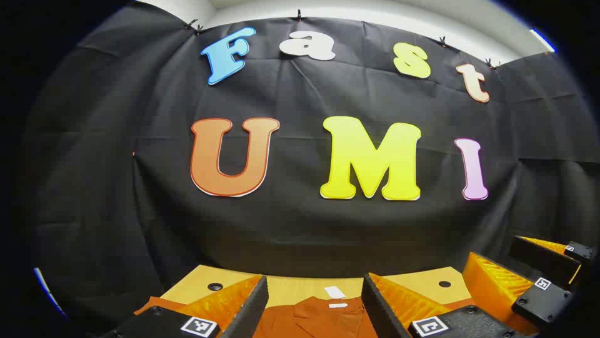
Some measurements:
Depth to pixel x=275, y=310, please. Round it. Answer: 0.42 meters.
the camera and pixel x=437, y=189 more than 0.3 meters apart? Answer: Yes.
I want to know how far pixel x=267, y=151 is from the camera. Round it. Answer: 0.63 meters.
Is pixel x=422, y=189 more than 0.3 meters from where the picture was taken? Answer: Yes.
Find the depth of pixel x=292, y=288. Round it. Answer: 0.55 meters.
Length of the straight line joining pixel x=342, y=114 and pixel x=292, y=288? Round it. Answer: 0.68 meters.
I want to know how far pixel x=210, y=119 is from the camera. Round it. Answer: 0.65 meters.
